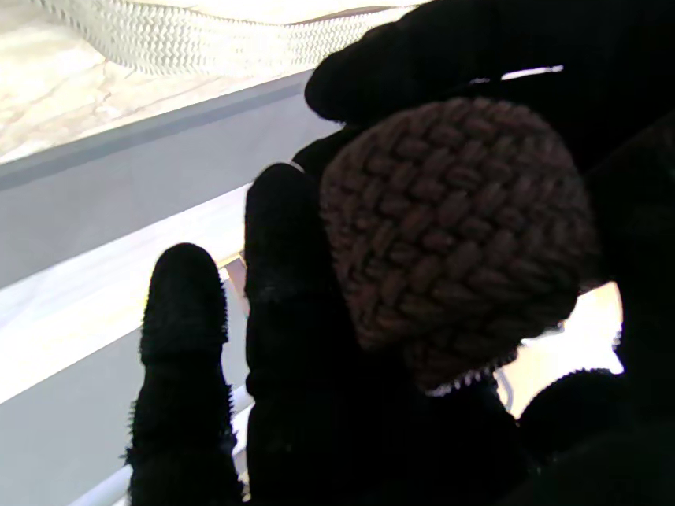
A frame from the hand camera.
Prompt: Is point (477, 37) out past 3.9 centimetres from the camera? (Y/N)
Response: Y

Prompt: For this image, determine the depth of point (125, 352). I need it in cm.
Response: Estimated at 35.3 centimetres.

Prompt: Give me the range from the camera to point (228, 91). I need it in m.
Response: Looks like 0.428 metres.

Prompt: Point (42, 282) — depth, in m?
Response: About 0.343 metres from the camera.

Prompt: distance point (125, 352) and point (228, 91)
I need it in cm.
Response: My estimate is 25.3 centimetres.

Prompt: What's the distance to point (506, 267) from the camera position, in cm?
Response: Maybe 6.9 centimetres.

